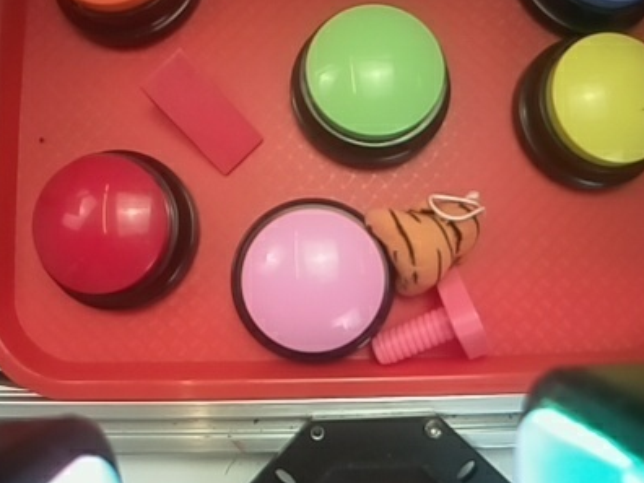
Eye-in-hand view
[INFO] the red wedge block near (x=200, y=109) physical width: 31 mm
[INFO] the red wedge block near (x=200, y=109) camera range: 285 mm
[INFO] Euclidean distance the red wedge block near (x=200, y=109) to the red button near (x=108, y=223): 78 mm
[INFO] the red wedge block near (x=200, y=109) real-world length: 64 mm
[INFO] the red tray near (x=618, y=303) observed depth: 291 mm
